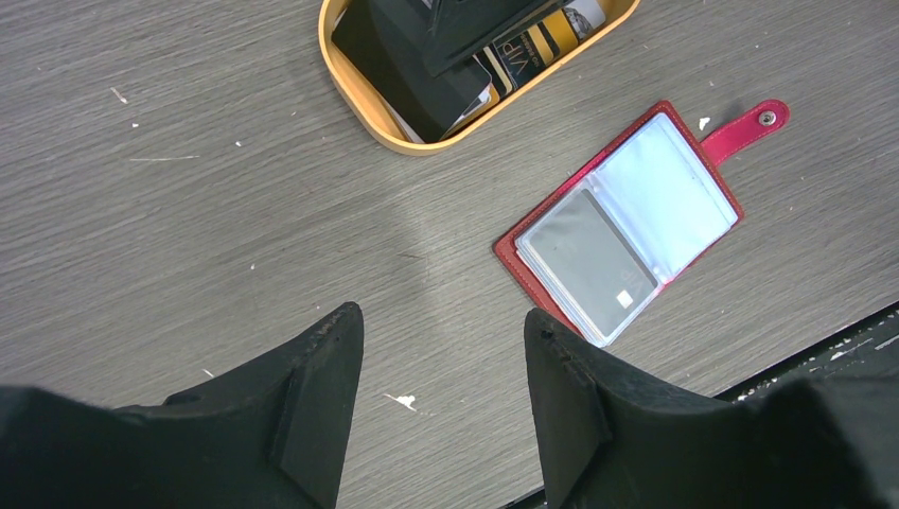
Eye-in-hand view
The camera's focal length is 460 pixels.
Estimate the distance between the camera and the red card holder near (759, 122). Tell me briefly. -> Looks like 302 millimetres.
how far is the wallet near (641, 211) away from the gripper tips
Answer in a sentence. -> I estimate 211 millimetres.
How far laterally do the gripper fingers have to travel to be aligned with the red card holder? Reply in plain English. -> Roughly 209 millimetres to the right for the red card holder.
